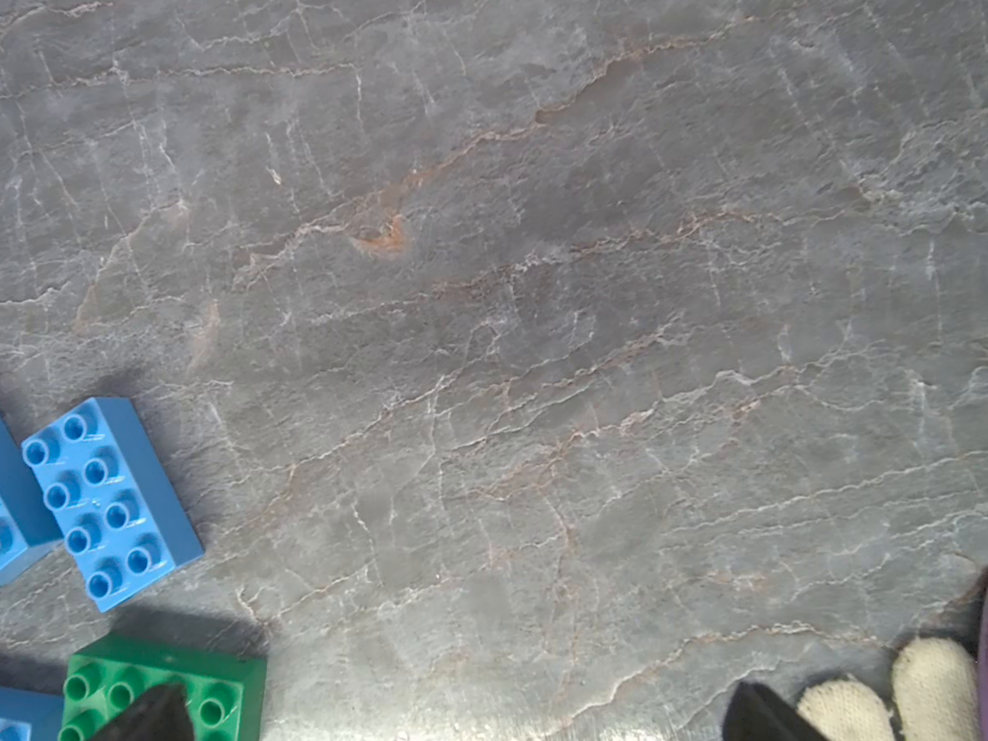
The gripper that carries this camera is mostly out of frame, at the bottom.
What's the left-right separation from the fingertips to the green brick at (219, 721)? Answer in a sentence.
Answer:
Seen from the wrist camera, the green brick at (219, 721) is offset from the fingertips by 7.8 centimeters left.
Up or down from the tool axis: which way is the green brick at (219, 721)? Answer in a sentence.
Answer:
In the end effector's frame, pointing straight at the green brick at (219, 721) requires the gripper to move down.
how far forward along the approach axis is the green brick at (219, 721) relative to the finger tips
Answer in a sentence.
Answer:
Only counting the approach direction, the green brick at (219, 721) is forward of the fingertip plane by 5.9 centimeters.
